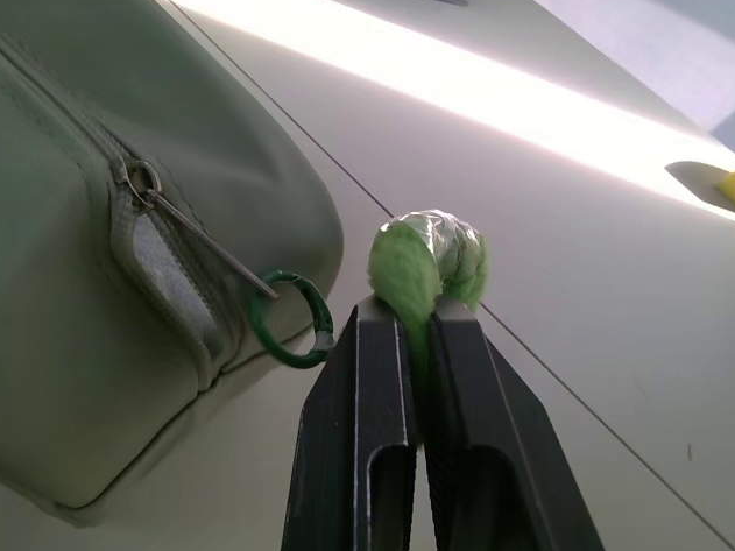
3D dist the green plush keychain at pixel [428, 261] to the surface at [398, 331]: 1.8 cm
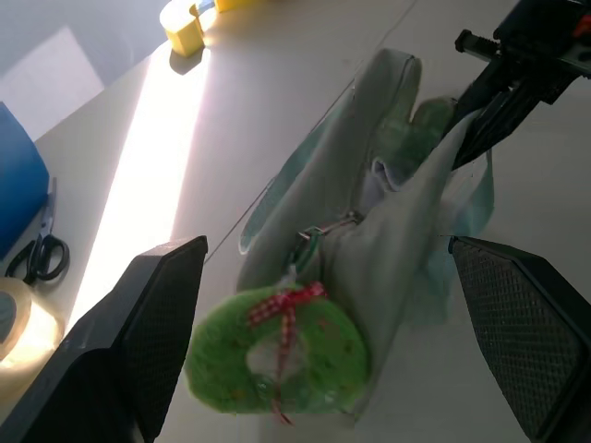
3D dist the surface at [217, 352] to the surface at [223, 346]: 0.3 cm
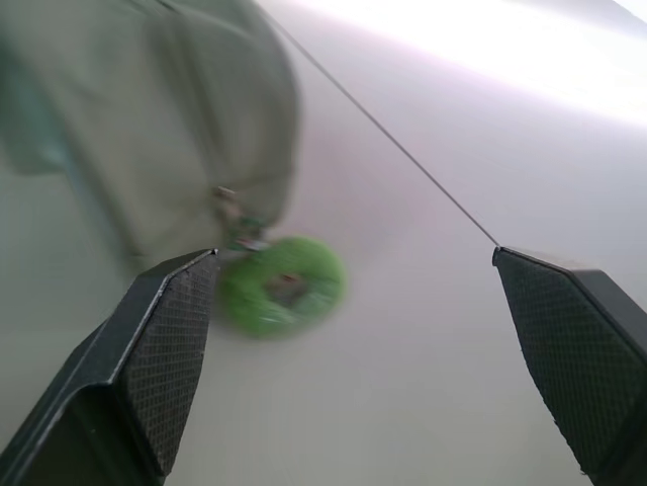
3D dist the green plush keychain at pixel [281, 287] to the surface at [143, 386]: 15.3 cm
